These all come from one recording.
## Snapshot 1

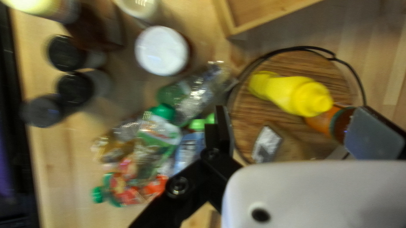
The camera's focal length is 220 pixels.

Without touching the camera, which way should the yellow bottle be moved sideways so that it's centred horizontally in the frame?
Left.

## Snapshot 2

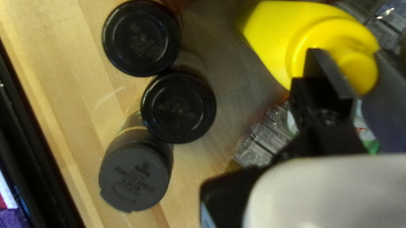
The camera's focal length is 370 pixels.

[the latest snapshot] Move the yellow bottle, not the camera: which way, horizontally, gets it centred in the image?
Left.

